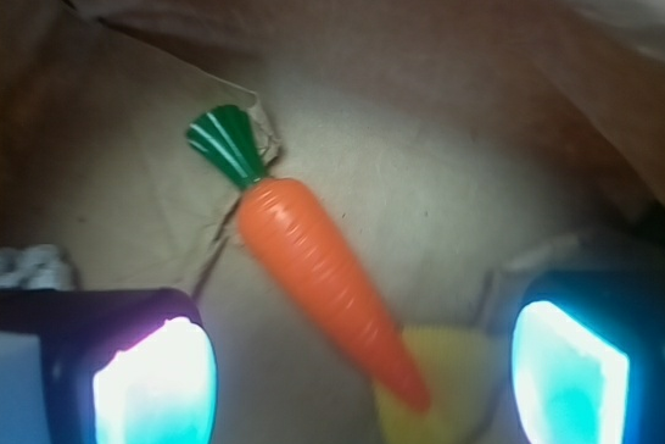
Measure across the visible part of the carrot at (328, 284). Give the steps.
Real size ≈ 12.8 cm
Opposite edges: (201, 115), (422, 410)
Size in the image = √((422 - 201)² + (410 - 115)²) = 369 px
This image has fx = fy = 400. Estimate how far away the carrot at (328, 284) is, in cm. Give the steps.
Distance = focal length × real size / size in the image = 400 × 12.8 / 369 = 13.9 cm
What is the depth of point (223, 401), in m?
0.146
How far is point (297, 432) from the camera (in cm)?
14.4
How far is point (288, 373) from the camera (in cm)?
14.8
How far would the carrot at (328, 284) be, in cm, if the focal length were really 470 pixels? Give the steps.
Distance = focal length × real size / size in the image = 470 × 12.8 / 369 = 16.3 cm
